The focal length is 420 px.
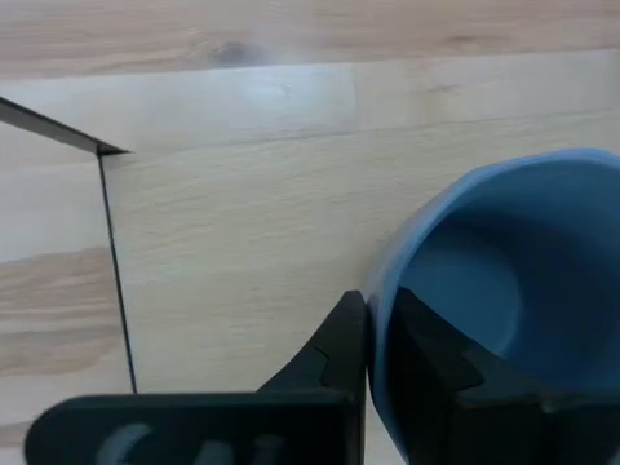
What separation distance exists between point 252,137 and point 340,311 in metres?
0.161

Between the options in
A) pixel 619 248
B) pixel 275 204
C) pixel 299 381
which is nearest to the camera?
pixel 299 381

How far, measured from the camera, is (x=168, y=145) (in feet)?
0.752

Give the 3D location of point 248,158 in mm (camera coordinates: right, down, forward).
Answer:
(-27, -33, 188)

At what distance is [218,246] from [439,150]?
11.1 centimetres

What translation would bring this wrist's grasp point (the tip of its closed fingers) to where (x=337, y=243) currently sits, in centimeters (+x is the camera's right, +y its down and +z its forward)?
(-0.4, -1.5, 8.5)

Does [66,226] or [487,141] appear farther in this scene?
[66,226]

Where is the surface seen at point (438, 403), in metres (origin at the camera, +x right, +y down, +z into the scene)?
(0.019, 0.026, 0.061)

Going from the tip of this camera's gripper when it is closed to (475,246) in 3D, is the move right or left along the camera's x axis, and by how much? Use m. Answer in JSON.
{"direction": "right", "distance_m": 0.040}

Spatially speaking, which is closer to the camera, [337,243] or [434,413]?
[434,413]

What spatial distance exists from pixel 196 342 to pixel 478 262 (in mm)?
126

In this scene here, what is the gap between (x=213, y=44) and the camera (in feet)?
0.748

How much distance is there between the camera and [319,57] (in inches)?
9.17

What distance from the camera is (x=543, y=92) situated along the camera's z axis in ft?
0.801

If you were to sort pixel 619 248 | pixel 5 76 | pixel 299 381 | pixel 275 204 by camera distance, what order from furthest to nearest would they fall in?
1. pixel 5 76
2. pixel 275 204
3. pixel 619 248
4. pixel 299 381

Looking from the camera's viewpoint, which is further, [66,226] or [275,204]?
[66,226]

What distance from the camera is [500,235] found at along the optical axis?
136 mm

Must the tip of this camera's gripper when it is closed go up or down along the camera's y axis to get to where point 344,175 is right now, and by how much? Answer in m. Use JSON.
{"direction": "up", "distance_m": 0.047}

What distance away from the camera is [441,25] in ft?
0.778

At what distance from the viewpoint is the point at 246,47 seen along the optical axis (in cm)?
22.9

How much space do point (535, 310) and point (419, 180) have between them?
8.1cm

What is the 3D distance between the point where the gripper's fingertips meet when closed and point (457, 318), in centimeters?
5.0

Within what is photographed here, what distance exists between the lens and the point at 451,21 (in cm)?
23.8

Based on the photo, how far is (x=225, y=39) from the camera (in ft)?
0.749

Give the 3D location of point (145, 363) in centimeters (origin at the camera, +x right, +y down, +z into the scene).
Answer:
(-7.3, 5.9, 19.1)

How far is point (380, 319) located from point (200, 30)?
0.202m

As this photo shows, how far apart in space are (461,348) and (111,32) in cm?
23.5
